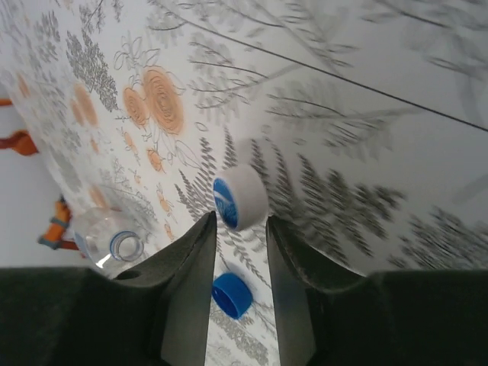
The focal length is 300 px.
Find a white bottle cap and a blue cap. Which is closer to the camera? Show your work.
White bottle cap: at (239, 191), depth ≈ 13.4 cm
Blue cap: at (231, 293), depth ≈ 19.8 cm
Depths: 13.4 < 19.8
Closer: white bottle cap
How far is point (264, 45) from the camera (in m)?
0.107
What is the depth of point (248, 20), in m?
0.107
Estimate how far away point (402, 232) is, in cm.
10.0
